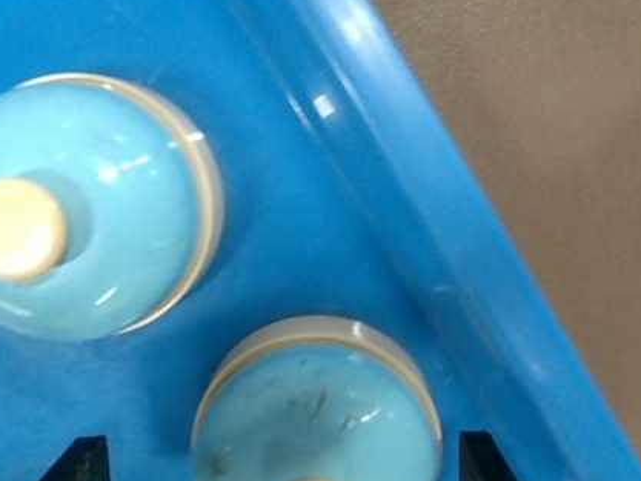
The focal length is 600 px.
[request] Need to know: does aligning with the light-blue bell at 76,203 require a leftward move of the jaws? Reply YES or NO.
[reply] YES
